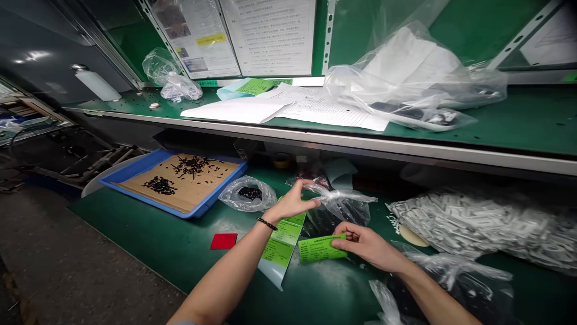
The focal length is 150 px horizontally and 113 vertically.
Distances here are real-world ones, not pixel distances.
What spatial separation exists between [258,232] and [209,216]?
308 millimetres

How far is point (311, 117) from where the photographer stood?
25.2cm

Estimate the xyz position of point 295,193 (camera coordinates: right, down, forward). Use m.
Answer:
(0.016, 0.098, 0.349)

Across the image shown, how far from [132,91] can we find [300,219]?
3.239ft

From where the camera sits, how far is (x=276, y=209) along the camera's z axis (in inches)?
12.81

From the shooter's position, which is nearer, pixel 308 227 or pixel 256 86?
pixel 256 86

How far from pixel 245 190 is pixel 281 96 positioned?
0.447 m

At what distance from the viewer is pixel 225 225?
474 mm

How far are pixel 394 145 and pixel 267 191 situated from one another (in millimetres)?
395

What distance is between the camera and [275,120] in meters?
0.249

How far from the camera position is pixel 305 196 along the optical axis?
44.9 centimetres

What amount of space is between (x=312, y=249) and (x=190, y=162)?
29.95 inches

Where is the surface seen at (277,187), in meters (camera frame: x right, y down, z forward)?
(-0.043, 0.134, 0.575)

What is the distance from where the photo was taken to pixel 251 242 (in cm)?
28.2

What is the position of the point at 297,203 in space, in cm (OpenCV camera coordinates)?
(2.0, 12.4, 32.9)

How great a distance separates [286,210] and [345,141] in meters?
0.232

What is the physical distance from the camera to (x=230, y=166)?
0.711m

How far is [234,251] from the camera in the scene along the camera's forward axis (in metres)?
0.273

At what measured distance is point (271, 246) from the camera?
402 mm
